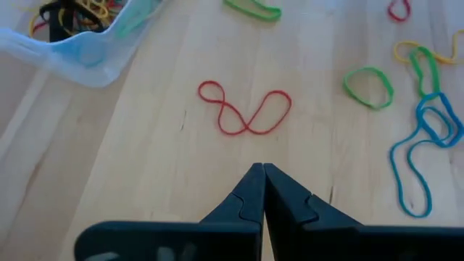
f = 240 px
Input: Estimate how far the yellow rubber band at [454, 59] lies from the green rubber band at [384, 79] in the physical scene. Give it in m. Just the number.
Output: 0.113
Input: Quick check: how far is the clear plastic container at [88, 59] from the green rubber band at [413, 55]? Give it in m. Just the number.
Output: 0.402
